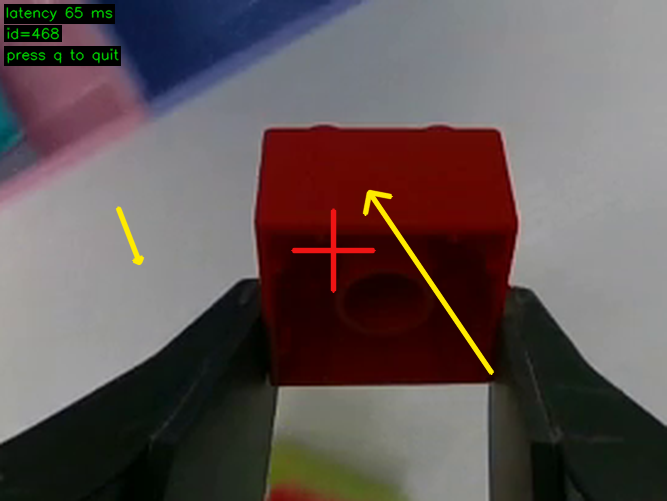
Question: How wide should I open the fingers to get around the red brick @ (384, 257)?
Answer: I'd say 3.2cm.

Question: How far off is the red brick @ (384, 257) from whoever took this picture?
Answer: It's about 12.0cm away.

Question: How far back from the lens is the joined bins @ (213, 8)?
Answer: Looks like 31.7cm.

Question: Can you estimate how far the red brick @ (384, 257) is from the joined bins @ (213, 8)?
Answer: It comes to 21.8cm.

